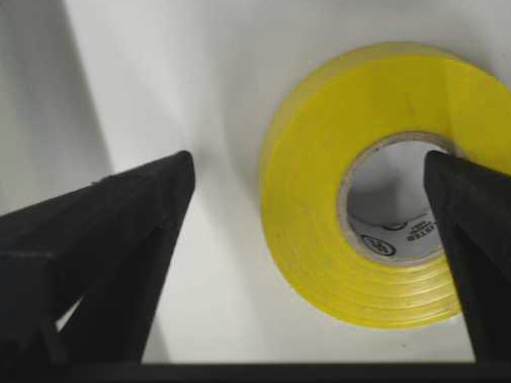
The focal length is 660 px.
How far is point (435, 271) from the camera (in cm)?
17.1
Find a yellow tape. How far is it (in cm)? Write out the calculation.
Position in the image: (305, 212)
Edges: (306, 299), (470, 65)
Apparent size = √((470 − 306)² + (299 − 65)²) = 286 px
Real size ≈ 7.2 cm
Distance from the camera = focal length × real size ÷ apparent size = 660 × 7.2 ÷ 286 = 16.6 cm
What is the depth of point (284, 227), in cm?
16.3
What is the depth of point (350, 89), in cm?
15.4
